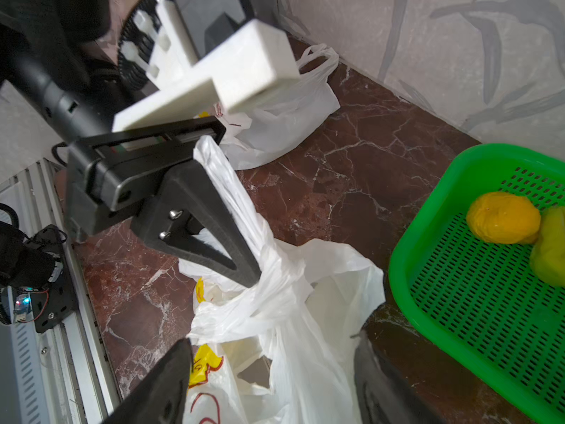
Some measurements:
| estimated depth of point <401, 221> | 40.3 cm |
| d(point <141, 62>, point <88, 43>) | 3.9 cm |
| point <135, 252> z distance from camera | 43.3 cm |
